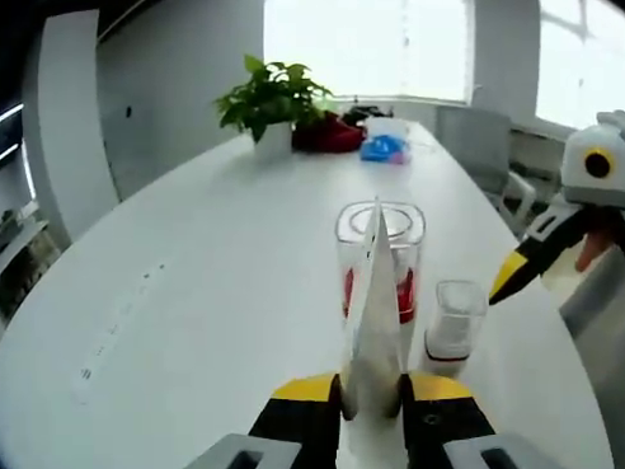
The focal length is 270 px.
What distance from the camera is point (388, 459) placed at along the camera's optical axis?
14.3 cm

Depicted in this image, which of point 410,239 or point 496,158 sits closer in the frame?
point 410,239

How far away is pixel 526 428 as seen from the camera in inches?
4.92

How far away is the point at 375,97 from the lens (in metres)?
1.94

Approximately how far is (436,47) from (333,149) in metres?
1.67

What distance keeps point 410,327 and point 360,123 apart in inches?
39.21

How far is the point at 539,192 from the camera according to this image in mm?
1782

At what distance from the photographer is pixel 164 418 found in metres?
0.19

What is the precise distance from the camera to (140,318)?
31.2 centimetres

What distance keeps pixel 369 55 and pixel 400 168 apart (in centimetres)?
169.4

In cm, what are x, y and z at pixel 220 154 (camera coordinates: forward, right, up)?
(116.5, -43.7, 37.2)

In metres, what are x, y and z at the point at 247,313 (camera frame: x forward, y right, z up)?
(0.303, -0.080, -0.090)

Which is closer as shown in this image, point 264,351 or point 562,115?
point 264,351

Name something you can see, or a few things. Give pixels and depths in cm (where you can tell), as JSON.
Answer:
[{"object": "potted plant", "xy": [271, 99], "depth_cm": 76.7}, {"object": "clear cap", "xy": [454, 322]}, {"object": "white tube", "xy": [375, 309], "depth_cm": 7.8}, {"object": "red collar", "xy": [407, 295], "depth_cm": 12.4}]

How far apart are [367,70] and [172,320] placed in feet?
7.26

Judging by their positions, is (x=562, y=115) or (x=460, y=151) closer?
(x=460, y=151)

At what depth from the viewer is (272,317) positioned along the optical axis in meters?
0.29

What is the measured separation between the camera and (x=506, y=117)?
1.11 meters
